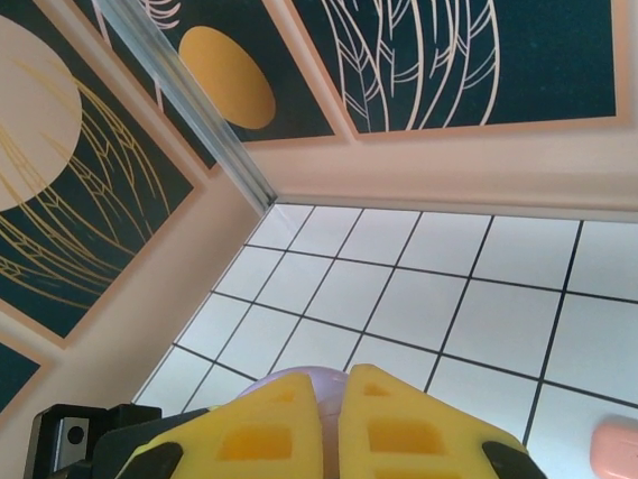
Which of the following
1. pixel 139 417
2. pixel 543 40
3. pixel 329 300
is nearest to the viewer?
pixel 139 417

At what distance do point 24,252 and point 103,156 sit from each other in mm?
172

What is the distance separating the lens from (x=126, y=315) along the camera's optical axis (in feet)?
2.264

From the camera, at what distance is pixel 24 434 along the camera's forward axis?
0.601 meters

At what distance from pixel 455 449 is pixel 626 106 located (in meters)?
0.469

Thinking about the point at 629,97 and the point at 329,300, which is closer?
the point at 629,97

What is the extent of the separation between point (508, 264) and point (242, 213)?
0.509 m

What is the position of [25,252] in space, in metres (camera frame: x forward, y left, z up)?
(0.586, 0.391, -0.018)

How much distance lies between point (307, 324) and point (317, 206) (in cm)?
23.5

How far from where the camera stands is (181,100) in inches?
28.30

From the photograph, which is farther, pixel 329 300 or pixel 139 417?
pixel 329 300

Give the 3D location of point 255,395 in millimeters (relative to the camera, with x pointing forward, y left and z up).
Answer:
(79, 11, -28)

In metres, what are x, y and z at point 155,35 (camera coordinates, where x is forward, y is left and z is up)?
(0.660, 0.247, 0.308)

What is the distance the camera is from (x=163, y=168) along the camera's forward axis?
722mm

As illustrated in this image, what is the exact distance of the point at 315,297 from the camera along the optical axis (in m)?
0.611

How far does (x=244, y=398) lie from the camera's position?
0.078 meters

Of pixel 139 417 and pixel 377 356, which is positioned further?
pixel 377 356

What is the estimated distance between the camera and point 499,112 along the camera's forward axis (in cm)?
48.4

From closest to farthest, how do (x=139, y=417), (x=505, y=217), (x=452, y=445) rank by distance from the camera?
(x=452, y=445) < (x=139, y=417) < (x=505, y=217)

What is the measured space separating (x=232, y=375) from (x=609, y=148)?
20.28 inches

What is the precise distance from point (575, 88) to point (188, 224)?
1.960ft

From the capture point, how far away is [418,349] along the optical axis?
486mm

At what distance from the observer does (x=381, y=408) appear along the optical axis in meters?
0.073
